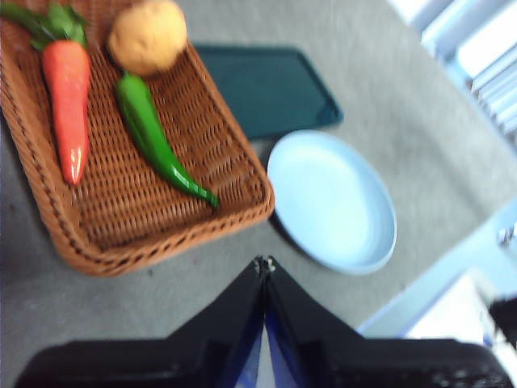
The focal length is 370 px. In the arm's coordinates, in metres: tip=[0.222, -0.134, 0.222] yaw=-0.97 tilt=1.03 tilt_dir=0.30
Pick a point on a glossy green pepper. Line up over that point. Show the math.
Glossy green pepper: at (155, 137)
Going straight down, the gripper lands at: (146, 367)
Offset right in the image: about -0.035 m, ignoring height (the point only appears right of the landing spot because of the viewpoint)
Offset up in the image: about 0.193 m
Image right, in the arm's axes = (cos(yaw), sin(yaw)) = (cos(-0.97), sin(-0.97)) = (0.565, -0.825)
Image up, in the arm's axes = (-sin(yaw), cos(yaw)) = (0.825, 0.565)
Move = offset right * image right + offset up * image up = -0.035 * (0.565, -0.825) + 0.193 * (0.825, 0.565) = (0.139, 0.138) m
New position = tip + move = (0.222, -0.134) + (0.139, 0.138) = (0.361, 0.004) m
Distance to move = sqrt(0.139^2 + 0.138^2) = 0.196 m
Lined up before moving (within 0.02 m)? 0.196 >= 0.02, so no
